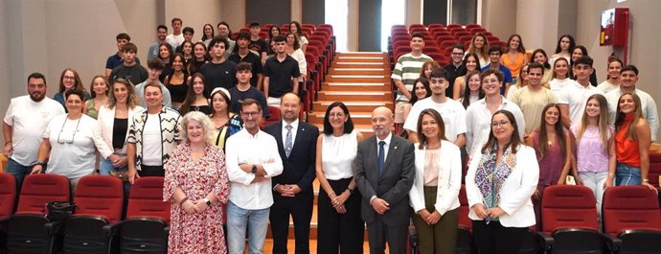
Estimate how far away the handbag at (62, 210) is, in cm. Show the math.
Opposite edges: (45, 207), (76, 207)
Actual size: about 23.5 cm
Apparent size = 76 - 45 = 31 px
Focal length: about 660 px
Depth = focal length * actual size / apparent size = 660 * 23.5 / 31 = 500.3 cm
